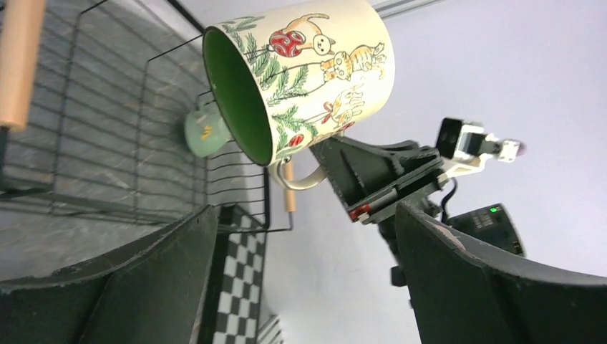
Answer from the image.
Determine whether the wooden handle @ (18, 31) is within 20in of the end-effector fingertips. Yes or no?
yes
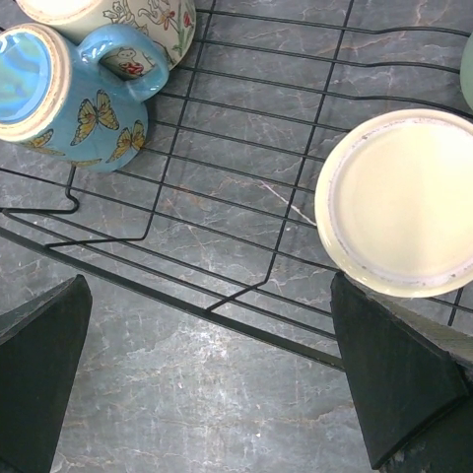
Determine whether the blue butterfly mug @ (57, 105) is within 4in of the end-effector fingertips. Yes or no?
no
